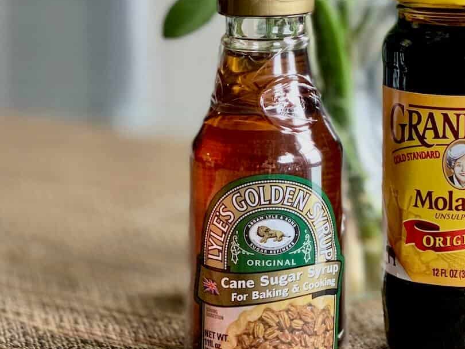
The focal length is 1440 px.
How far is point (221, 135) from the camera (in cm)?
57.4
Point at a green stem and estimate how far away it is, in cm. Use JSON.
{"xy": [342, 106], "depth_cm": 69.3}
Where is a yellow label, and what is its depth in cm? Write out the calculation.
Pixel: (460, 188)
Endpoints: (457, 97), (464, 286)
Span in the image = sqrt((464 - 457)^2 + (286 - 97)^2) = 189 px
Actual span: about 7.5 cm
Depth = focal length * actual span / span in the image = 1440 * 7.5 / 189 = 57.1 cm
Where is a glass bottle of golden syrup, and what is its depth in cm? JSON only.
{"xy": [266, 186], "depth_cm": 56.2}
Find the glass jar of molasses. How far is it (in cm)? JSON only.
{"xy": [460, 169], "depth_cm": 57.0}
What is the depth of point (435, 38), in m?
0.569
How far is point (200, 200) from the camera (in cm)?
58.0
